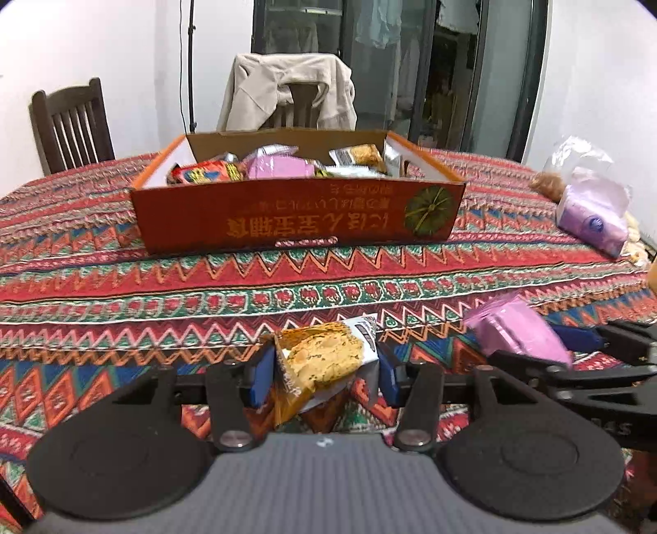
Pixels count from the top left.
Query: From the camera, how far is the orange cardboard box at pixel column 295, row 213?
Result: 27.0 cm
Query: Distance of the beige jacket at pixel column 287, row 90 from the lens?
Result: 107.3 cm
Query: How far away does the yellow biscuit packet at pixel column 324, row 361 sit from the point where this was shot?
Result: 12.9 cm
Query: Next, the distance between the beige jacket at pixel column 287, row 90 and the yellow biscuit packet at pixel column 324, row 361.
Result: 123.1 cm
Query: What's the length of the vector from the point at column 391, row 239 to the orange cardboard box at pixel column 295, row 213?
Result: 10.5 cm
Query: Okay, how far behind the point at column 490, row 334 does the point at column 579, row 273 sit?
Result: 12.9 cm
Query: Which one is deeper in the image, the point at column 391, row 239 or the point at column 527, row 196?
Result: the point at column 527, row 196
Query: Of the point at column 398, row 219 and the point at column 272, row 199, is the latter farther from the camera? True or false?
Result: false
